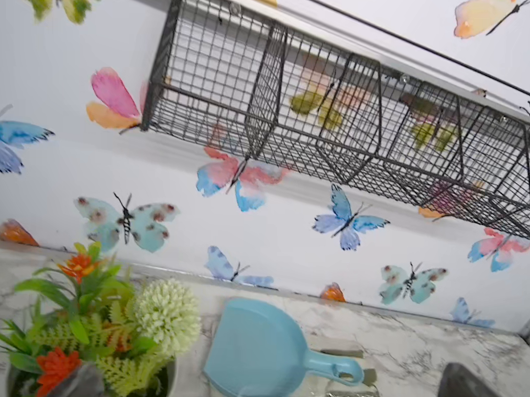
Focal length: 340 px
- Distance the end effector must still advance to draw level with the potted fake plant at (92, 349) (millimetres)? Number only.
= 112
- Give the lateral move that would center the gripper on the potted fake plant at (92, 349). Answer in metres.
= left by 0.126
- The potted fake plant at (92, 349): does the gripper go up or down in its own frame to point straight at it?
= down
